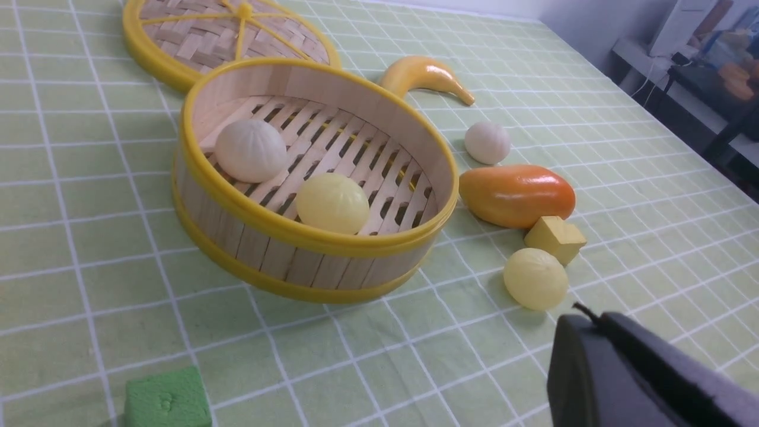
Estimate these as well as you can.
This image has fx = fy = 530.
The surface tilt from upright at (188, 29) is 77°.
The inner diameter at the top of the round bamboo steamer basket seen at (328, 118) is 21.0 cm.
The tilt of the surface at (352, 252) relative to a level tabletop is 89°.
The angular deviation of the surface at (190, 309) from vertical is 90°.
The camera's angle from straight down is 52°.
